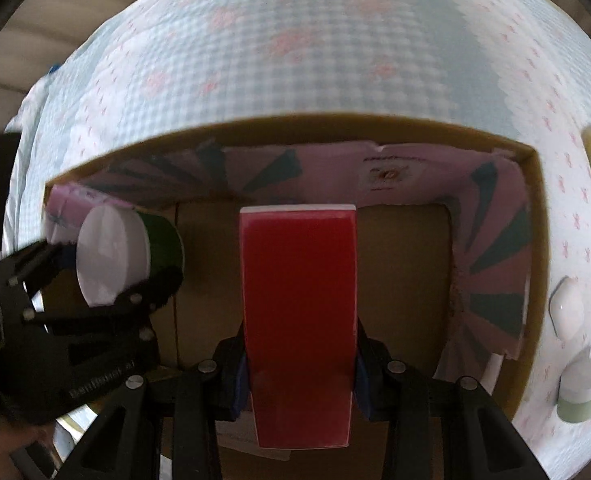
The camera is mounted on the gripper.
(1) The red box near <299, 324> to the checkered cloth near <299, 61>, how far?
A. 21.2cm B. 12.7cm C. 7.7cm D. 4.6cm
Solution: A. 21.2cm
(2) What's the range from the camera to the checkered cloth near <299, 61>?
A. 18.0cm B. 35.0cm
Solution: A. 18.0cm
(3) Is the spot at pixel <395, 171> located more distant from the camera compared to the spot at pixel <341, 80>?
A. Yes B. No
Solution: B. No
